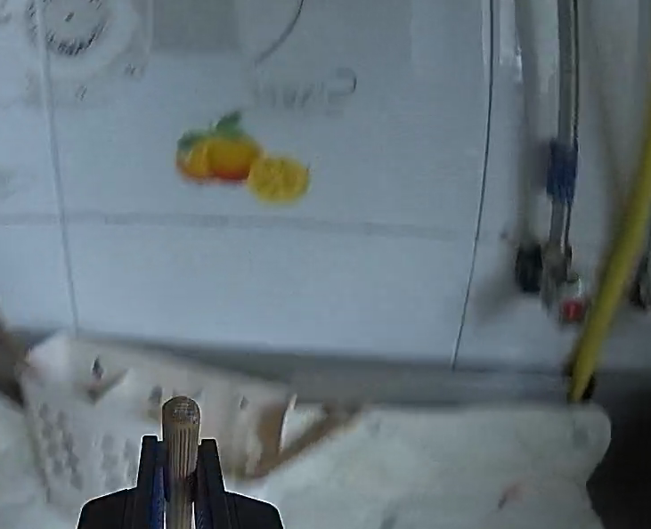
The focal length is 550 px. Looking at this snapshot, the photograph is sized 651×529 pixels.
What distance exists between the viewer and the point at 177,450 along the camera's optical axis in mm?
106

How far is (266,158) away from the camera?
395 mm

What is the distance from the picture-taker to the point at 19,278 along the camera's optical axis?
42.5 cm

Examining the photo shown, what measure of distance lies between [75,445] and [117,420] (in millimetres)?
61

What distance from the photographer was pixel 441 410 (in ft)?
1.44

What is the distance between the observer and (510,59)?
37.0 cm

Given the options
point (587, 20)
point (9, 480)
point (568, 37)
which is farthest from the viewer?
point (9, 480)

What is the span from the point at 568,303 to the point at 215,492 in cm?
33.0

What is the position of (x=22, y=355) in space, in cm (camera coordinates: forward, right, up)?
(33.8, -20.9, -6.3)

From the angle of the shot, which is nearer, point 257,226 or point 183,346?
point 257,226

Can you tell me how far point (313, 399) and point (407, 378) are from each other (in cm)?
8.0

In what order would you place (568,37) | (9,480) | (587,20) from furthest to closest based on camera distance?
(9,480)
(587,20)
(568,37)

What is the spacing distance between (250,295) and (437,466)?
0.719 ft

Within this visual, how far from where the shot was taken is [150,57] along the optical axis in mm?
364

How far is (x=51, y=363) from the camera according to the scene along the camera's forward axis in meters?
0.37

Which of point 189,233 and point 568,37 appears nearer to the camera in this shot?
point 568,37

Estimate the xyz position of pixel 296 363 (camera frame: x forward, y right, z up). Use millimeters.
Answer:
(447, -23, -81)

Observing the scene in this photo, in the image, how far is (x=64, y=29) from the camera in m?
0.35

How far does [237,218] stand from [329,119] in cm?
10.2

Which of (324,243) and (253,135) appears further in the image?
(324,243)

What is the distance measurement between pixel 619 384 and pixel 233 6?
17.47 inches

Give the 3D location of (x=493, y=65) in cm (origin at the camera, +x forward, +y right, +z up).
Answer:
(37.2, 13.0, 14.3)

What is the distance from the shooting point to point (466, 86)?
1.240ft
